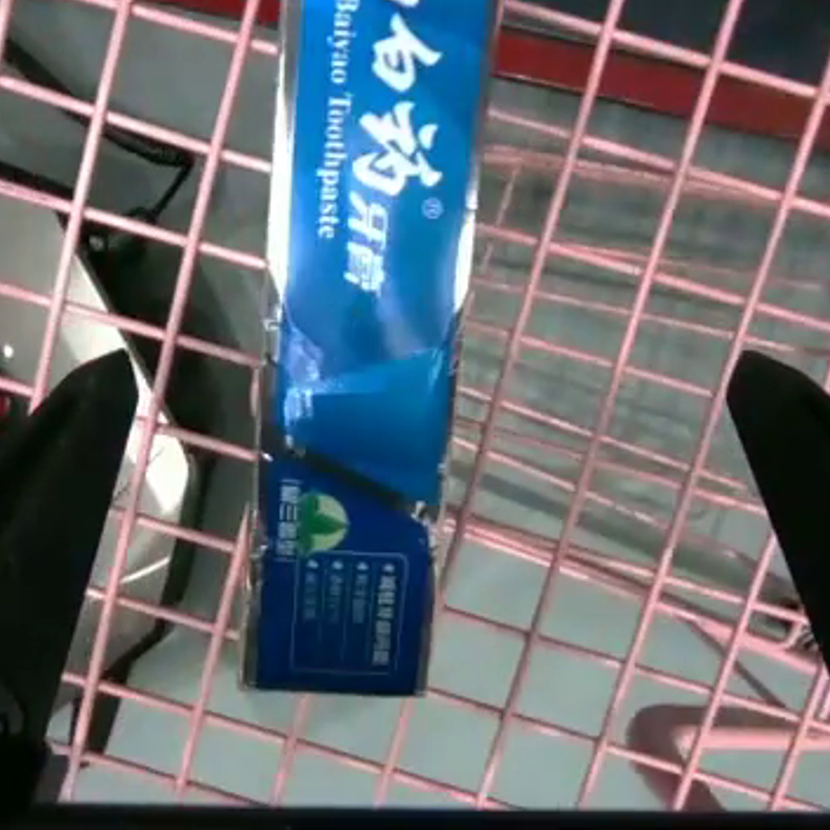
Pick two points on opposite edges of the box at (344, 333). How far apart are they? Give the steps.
Real size ≈ 3.3 cm
Edges: (268, 329), (454, 341)
Apparent size = √((454 - 268)² + (341 - 329)²) = 186 px
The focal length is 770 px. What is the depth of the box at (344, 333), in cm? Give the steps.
Depth = focal length × real size / apparent size = 770 × 3.3 / 186 = 13.7 cm
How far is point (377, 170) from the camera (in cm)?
13.2
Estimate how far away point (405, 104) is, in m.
0.130
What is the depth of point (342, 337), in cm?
13.5
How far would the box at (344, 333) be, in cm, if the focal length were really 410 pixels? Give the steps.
Depth = focal length × real size / apparent size = 410 × 3.3 / 186 = 7.3 cm
